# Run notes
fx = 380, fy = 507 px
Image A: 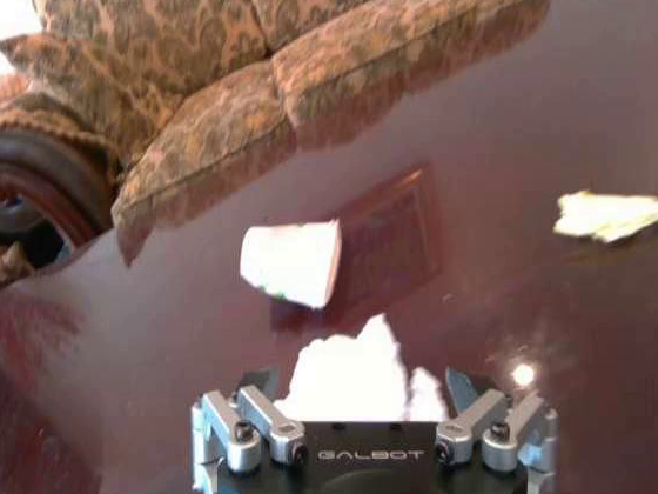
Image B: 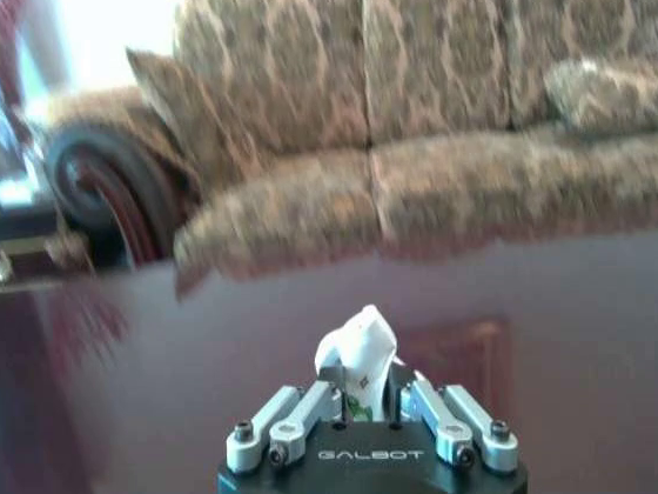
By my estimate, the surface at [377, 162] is 1173 mm from the camera.
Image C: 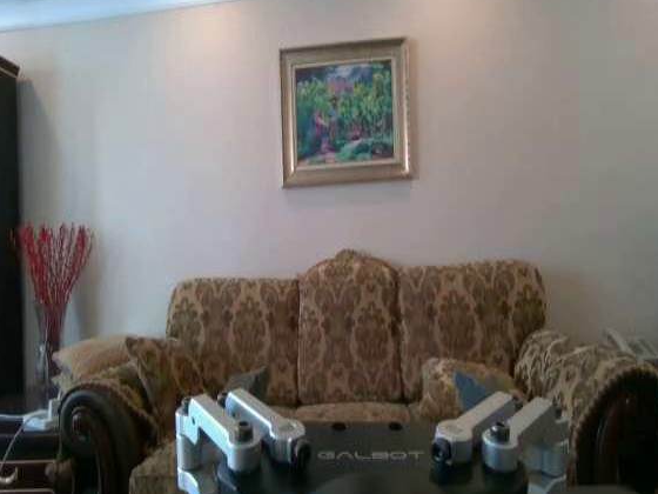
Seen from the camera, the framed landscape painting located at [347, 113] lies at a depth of 2336 mm.
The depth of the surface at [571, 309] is 2123 mm.
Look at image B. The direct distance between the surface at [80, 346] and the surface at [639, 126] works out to 1297 mm.
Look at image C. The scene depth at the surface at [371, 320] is 1972 mm.
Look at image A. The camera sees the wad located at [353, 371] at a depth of 288 mm.
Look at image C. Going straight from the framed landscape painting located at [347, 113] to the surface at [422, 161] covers 506 mm.
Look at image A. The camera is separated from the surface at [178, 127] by 1146 mm.
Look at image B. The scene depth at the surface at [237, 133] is 1216 mm.
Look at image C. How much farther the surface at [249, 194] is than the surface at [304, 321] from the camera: 361 mm.
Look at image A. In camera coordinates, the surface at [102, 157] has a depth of 1087 mm.
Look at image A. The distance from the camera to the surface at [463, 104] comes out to 520 mm.
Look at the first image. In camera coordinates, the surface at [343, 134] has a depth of 591 mm.
